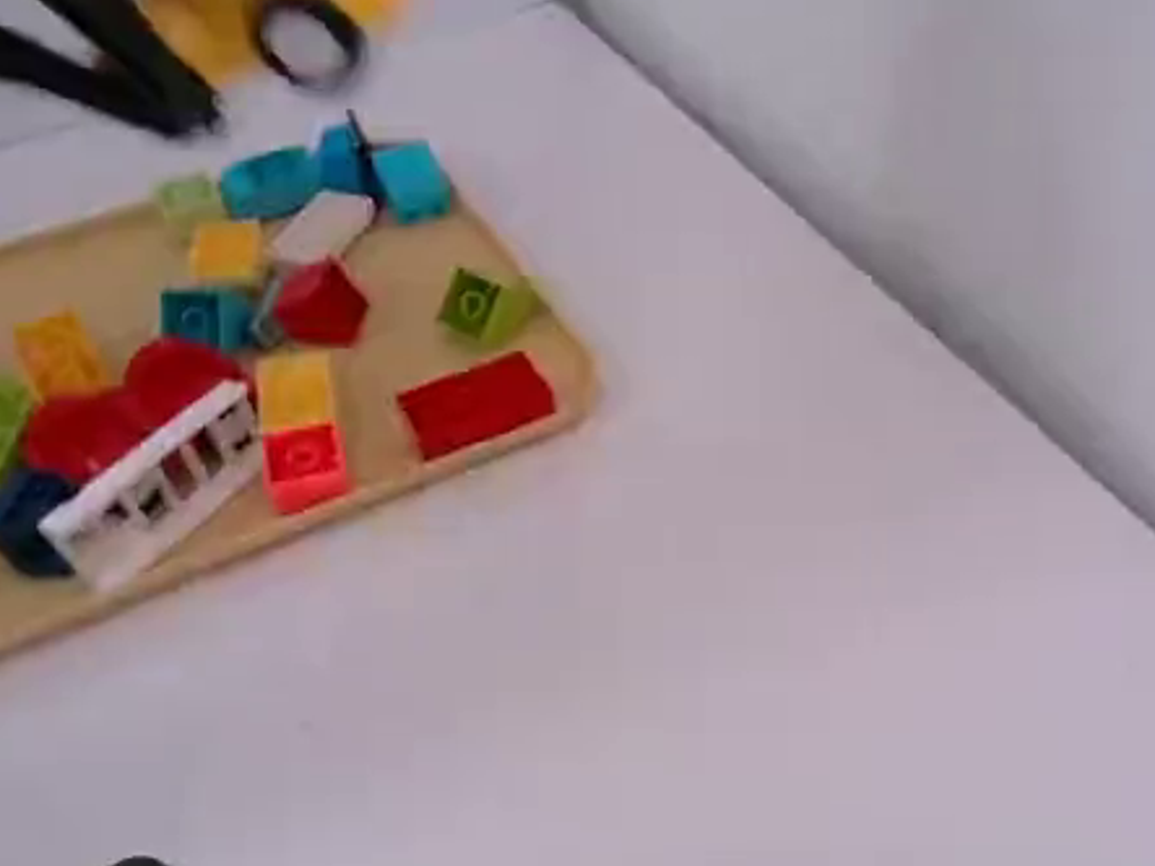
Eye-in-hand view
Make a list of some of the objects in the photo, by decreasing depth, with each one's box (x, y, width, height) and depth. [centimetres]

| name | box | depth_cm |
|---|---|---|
| teal toy block | [317, 120, 55, 75] | 56.9 |
| teal toy block | [372, 140, 81, 84] | 56.5 |
| white toy block | [271, 190, 104, 78] | 55.5 |
| yellow toy block | [190, 221, 75, 65] | 52.4 |
| teal toy block | [440, 268, 101, 80] | 51.1 |
| green toy block | [440, 268, 59, 70] | 50.7 |
| red toy block | [273, 257, 96, 89] | 49.7 |
| teal toy block | [161, 289, 97, 65] | 49.5 |
| yellow toy block | [13, 309, 96, 89] | 47.2 |
| red toy block | [398, 351, 159, 109] | 45.9 |
| yellow toy block | [255, 351, 83, 83] | 45.9 |
| red toy block | [263, 424, 88, 91] | 43.6 |
| white toy block | [39, 382, 224, 211] | 42.6 |

